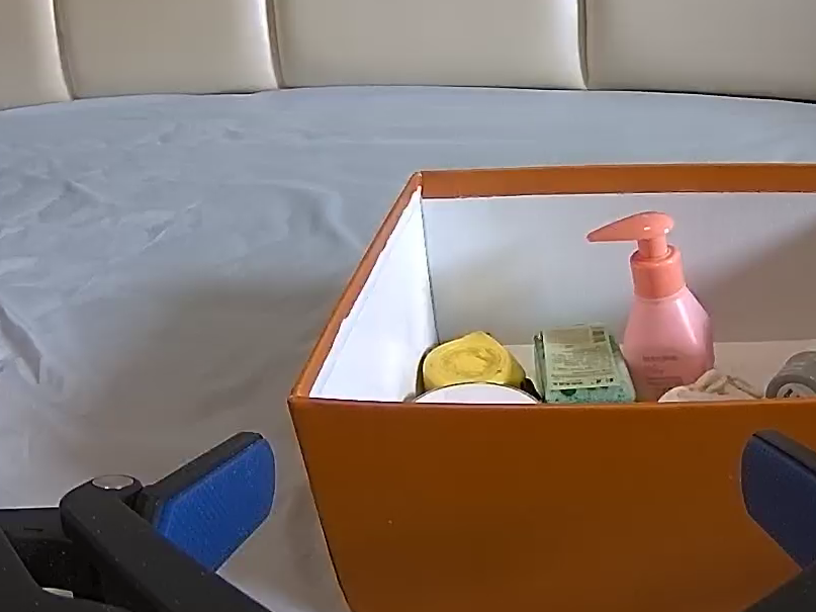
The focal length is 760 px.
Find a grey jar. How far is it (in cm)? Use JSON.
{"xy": [809, 374], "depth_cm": 34.9}
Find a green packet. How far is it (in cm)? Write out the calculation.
Position in the image: (583, 364)
Opposite edges: (536, 366), (625, 363)
Size in the image = √((625 - 536)² + (366 - 363)²) = 89 px
Real size ≈ 4.6 cm
Distance = focal length · real size / size in the image = 760 · 4.6 / 89 = 39.3 cm
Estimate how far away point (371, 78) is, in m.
1.078
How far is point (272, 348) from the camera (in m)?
0.477
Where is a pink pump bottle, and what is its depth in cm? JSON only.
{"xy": [664, 314], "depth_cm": 37.9}
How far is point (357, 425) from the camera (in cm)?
23.0
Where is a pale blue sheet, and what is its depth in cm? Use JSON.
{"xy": [119, 231], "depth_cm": 67.4}
